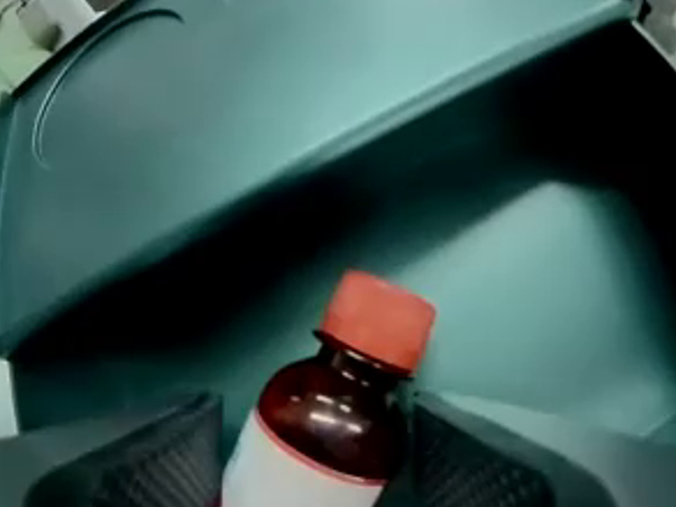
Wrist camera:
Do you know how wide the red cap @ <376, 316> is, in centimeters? Around 2.9 centimeters, I'd say.
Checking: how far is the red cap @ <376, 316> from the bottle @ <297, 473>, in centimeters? Roughly 4.4 centimeters in a straight line.
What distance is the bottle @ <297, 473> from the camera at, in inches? Estimated at 2.9 inches.
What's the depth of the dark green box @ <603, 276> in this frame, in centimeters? 10.3 centimeters.
